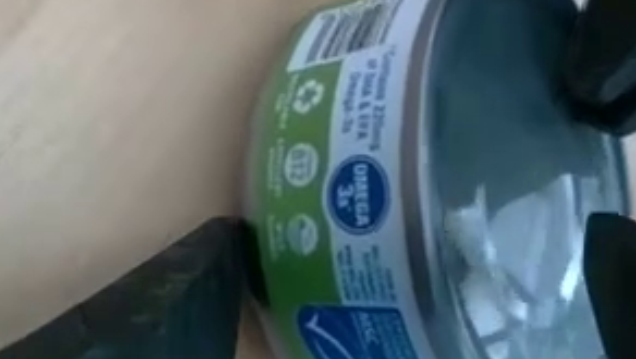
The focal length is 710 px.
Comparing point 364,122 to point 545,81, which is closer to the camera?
point 364,122

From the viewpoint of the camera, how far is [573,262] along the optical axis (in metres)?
0.12

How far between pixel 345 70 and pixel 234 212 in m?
0.03

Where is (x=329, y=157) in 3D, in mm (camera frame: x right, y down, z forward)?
(2, -3, 101)

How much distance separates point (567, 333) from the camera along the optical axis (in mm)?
119

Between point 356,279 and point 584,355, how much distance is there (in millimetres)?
50

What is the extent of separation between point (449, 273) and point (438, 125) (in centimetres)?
2.0

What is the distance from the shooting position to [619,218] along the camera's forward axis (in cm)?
10.0

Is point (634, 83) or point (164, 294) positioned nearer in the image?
point (164, 294)

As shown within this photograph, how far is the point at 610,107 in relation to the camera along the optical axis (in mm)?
132

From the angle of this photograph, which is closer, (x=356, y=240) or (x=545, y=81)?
(x=356, y=240)

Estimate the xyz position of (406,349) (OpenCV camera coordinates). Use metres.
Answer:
(0.012, 0.023, 0.097)

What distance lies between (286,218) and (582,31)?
70mm

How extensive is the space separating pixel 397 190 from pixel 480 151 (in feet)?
0.06

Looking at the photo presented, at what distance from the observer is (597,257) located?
0.332ft

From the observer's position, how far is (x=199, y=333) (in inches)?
3.36

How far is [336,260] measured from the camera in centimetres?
10.0

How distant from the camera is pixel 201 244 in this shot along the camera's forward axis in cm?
9.5

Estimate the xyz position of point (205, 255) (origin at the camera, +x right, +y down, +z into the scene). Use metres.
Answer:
(-0.014, 0.010, 0.091)

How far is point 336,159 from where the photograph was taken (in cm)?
10.0
